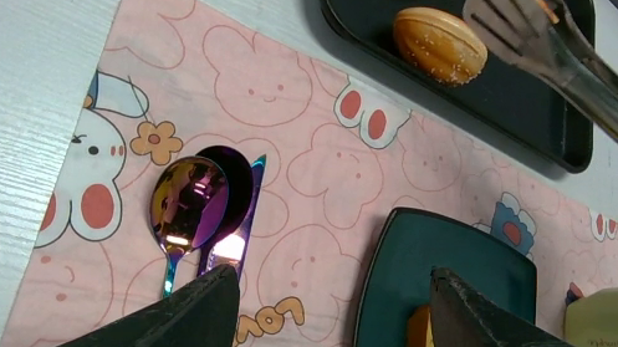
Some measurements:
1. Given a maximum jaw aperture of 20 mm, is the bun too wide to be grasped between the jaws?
yes
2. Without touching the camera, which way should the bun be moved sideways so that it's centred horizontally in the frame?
left
